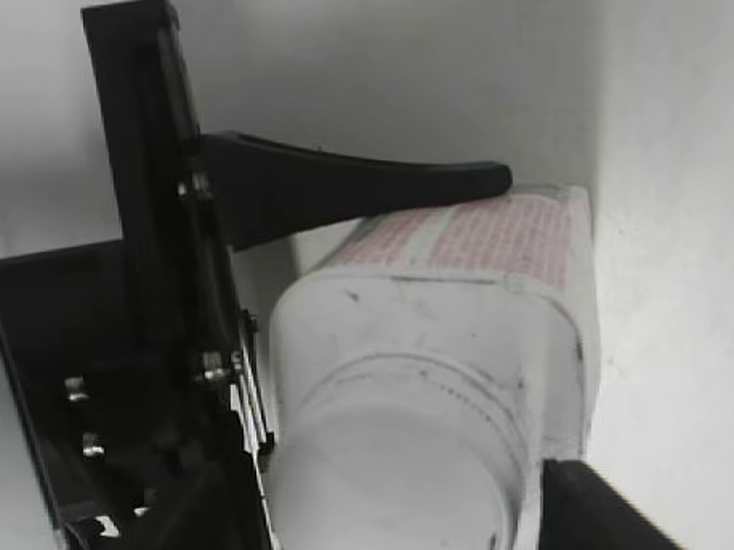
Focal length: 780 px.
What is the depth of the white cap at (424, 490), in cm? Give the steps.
True size: about 3.5 cm
Endpoints: (277, 459), (518, 510)
Size in pixels = sqrt((518 - 277)^2 + (510 - 459)^2) = 246 px
Distance from the camera = focal length * true size / size in pixels = 780 * 3.5 / 246 = 11.1 cm
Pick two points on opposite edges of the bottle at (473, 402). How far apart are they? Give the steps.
True size: about 5.5 cm
Endpoints: (278, 402), (593, 402)
Size in pixels = 593 - 278 = 315 px
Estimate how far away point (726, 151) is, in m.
0.198
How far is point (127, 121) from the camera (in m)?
0.168
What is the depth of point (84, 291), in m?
0.165
